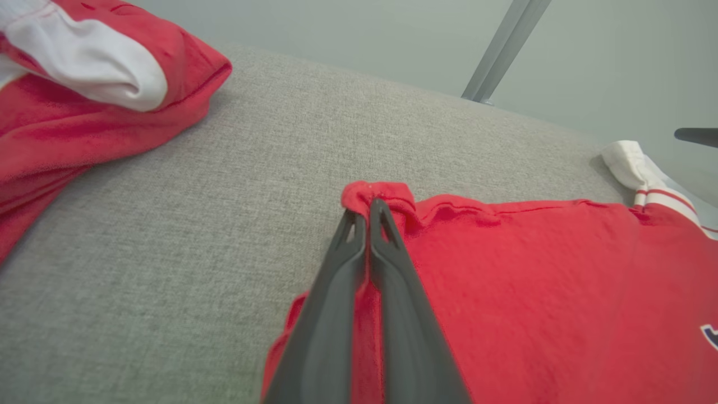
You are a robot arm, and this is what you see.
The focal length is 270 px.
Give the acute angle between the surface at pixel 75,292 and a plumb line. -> roughly 90°
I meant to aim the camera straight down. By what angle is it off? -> roughly 41°
